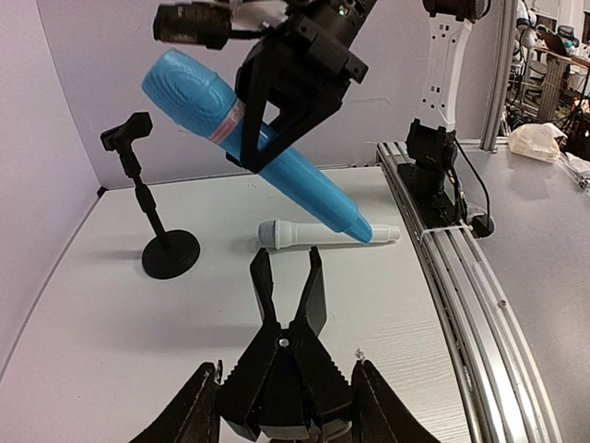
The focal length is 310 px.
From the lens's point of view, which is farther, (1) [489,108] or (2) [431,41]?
(1) [489,108]

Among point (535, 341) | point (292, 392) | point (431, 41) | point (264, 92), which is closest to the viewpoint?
point (292, 392)

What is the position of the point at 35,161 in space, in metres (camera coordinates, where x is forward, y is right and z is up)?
(0.525, -0.545, 0.120)

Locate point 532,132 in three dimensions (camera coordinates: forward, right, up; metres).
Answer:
(0.638, 0.656, 0.223)

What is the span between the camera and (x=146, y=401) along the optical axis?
13.05 inches

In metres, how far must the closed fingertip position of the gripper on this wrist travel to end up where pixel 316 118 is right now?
0.172

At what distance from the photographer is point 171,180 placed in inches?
30.66

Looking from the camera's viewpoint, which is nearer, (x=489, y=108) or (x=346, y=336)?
(x=346, y=336)

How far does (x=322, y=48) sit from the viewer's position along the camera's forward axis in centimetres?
18.0

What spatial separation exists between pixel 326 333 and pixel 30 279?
1.924ft

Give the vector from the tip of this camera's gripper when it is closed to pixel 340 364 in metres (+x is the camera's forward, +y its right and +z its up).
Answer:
(0.265, 0.068, -0.131)

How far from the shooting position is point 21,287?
1.504 ft

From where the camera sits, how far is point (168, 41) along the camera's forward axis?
7.35 inches

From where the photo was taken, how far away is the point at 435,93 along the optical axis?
440 millimetres

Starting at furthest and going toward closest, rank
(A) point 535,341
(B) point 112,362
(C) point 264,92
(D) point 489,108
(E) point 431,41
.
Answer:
(D) point 489,108, (E) point 431,41, (B) point 112,362, (A) point 535,341, (C) point 264,92

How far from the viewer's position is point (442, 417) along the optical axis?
0.281 m

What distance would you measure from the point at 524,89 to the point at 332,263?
2.753m

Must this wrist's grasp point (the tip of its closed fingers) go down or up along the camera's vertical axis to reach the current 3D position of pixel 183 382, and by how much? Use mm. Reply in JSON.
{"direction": "down", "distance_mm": 162}

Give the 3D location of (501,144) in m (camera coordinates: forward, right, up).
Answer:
(0.723, 0.601, 0.201)

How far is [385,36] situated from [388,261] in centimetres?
46.2

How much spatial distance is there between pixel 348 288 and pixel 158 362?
293mm

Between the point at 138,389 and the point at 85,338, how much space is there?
146 millimetres

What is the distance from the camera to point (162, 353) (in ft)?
1.269

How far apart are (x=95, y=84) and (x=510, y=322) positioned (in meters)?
0.929

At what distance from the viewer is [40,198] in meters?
0.540

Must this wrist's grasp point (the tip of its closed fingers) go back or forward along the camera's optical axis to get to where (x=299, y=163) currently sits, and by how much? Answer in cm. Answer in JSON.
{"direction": "forward", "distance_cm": 14.2}

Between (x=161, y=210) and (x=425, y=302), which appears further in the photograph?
(x=161, y=210)
